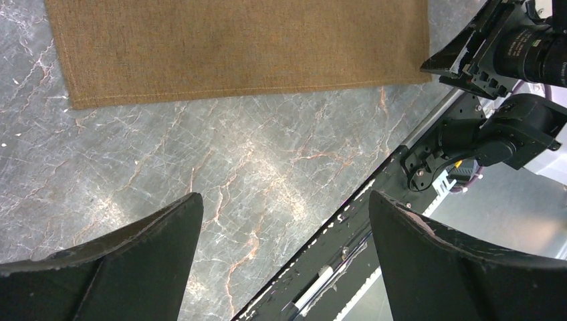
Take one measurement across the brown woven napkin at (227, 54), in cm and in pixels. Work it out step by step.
Physical size ≈ 47.0 cm
Edge pixels: (59, 54), (427, 54)
Apparent size = 427 - 59 = 368 px
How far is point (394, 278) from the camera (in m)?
0.11
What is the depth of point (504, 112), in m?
0.36
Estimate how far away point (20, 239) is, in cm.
25.9
